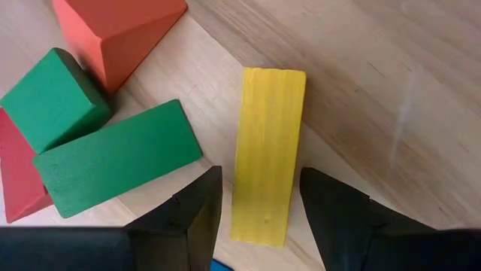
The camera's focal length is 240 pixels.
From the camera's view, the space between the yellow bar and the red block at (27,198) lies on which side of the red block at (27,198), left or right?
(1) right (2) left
1
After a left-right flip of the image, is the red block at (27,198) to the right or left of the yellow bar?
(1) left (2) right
2
